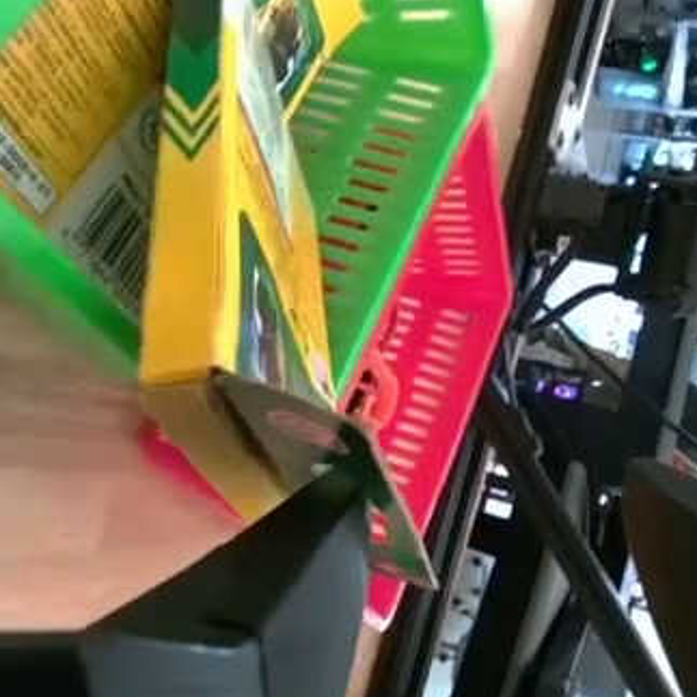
[request] Which way should the camera pan to push the barcode located at <113, 234> out of the frame as quickly as possible: right or left?
[reply] right
[request] If the camera had to face the barcode located at <113, 234> squarely, which way would it rotate, left or right?
[reply] left
